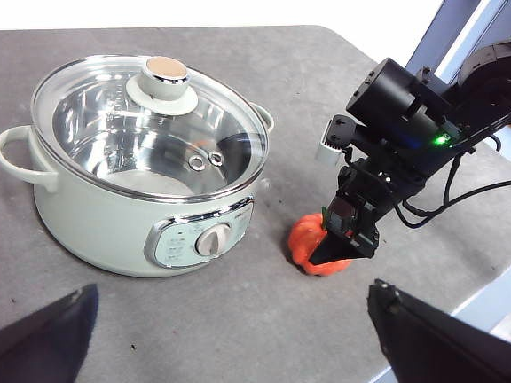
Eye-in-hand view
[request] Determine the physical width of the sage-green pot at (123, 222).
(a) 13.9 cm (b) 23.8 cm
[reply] (b) 23.8 cm
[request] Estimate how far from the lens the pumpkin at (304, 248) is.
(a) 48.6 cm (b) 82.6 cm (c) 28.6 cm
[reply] (a) 48.6 cm
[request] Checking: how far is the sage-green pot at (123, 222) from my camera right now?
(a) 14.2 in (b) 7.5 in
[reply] (a) 14.2 in
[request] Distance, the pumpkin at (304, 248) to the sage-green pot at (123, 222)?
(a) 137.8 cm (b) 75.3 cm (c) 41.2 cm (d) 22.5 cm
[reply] (d) 22.5 cm
